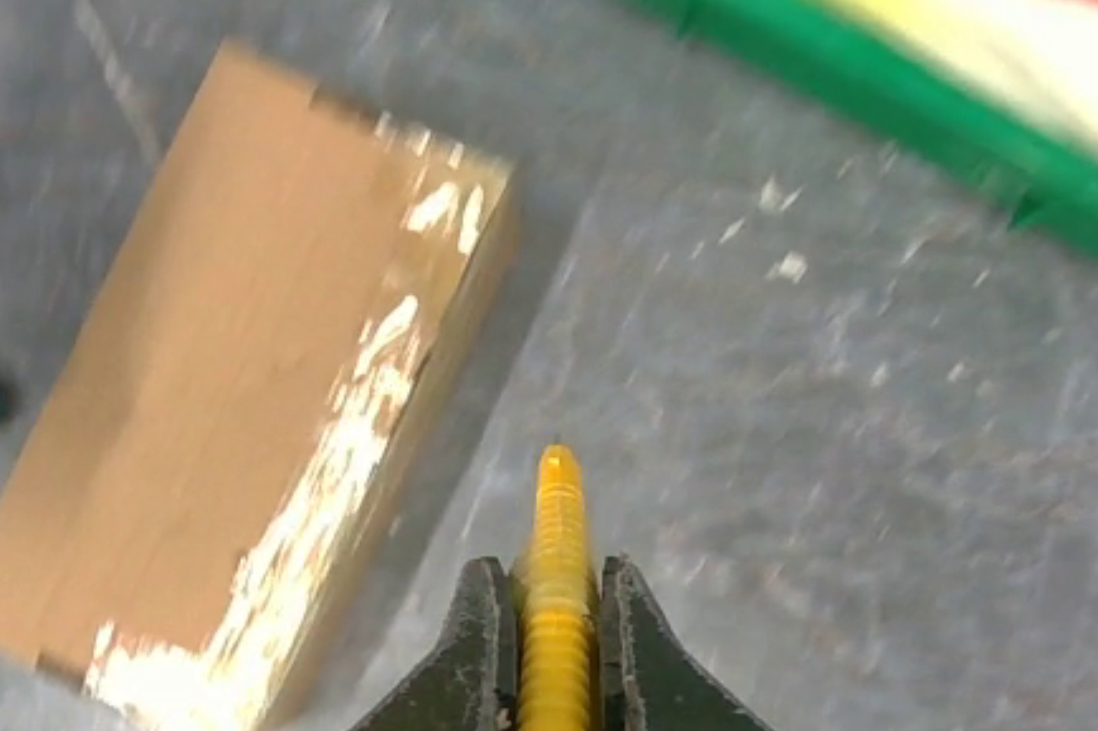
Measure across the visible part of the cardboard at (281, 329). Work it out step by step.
Real span ≈ 17.7 cm
Endpoints: (102, 699), (383, 121)
Span in the image = sqrt((383 - 102)^2 + (699 - 121)^2) = 643 px
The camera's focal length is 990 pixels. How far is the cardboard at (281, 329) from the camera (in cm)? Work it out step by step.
Distance from the camera = focal length * real span / span in the image = 990 * 17.7 / 643 = 27.3 cm
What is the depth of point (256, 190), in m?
0.276
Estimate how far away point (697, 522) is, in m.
0.324
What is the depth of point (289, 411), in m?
0.275
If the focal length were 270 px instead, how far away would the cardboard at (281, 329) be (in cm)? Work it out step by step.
Distance from the camera = focal length * real span / span in the image = 270 * 17.7 / 643 = 7.4 cm
